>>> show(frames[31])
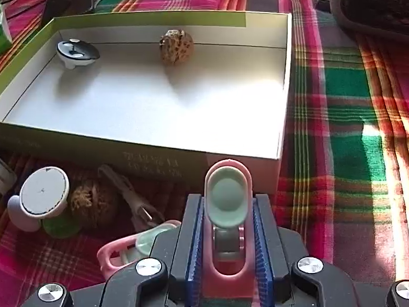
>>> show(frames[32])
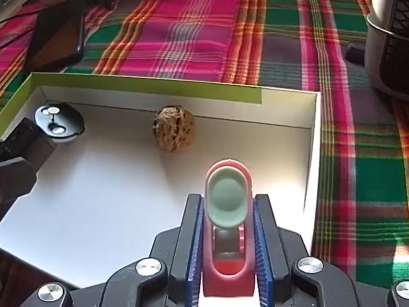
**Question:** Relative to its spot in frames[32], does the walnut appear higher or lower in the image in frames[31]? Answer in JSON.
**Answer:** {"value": "higher"}

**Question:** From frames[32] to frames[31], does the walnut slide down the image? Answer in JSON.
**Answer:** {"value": "no"}

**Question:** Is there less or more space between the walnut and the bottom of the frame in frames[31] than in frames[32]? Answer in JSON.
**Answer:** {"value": "more"}

